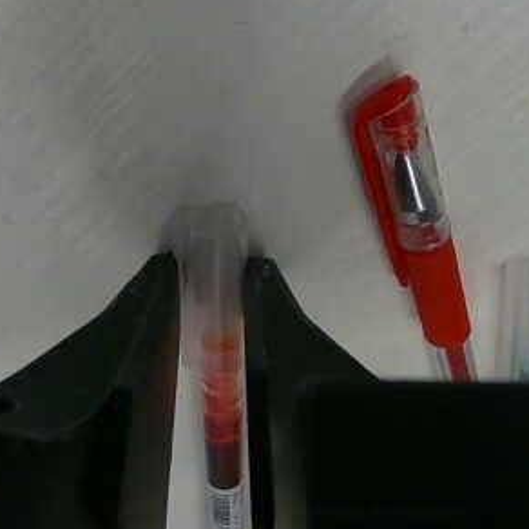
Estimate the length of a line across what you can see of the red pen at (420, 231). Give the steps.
Real size ≈ 1.3 cm
Edges: (384, 240), (448, 225)
Size in pixels = √((448 - 384)² + (240 - 225)²) = 66 px
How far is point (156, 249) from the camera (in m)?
0.14
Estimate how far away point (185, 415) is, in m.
0.18
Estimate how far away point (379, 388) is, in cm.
3.4
